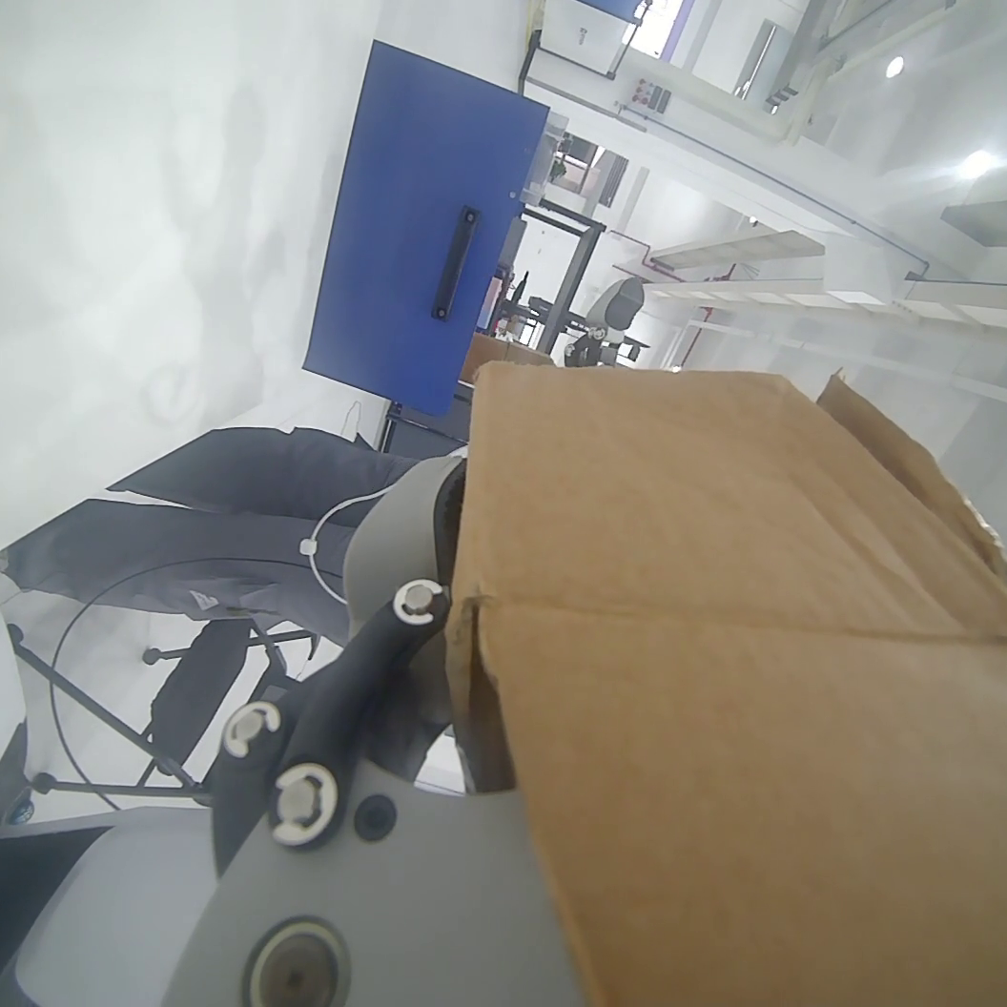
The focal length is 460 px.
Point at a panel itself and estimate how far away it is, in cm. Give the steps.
Pixel: (442, 141)
Opposite edges: (372, 392), (462, 74)
Span in the image = sqrt((462 - 372)^2 + (392 - 74)^2) = 330 px
True span ≈ 38.4 cm
Depth = focal length * true span / span in the image = 460 * 38.4 / 330 = 53.5 cm
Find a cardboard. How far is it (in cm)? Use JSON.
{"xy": [803, 760], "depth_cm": 5.8}
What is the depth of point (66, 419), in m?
0.247
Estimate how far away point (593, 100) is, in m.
4.603
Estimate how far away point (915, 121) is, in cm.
395.0
